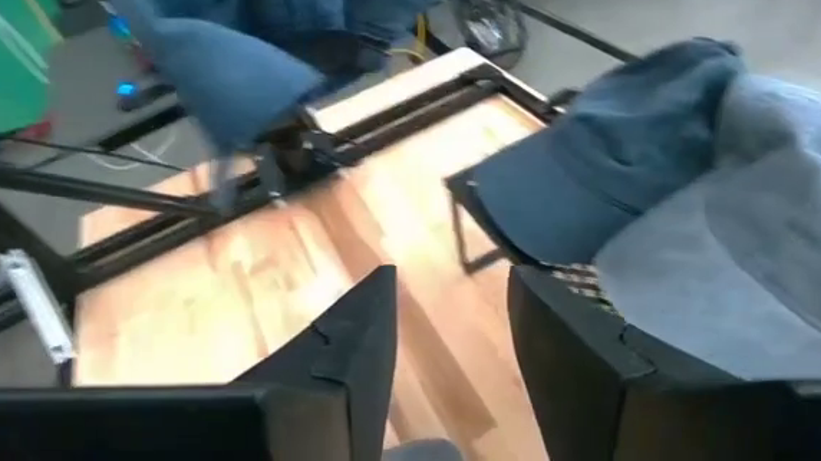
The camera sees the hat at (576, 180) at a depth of 0.355 m.
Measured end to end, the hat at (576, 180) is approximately 0.217 m.
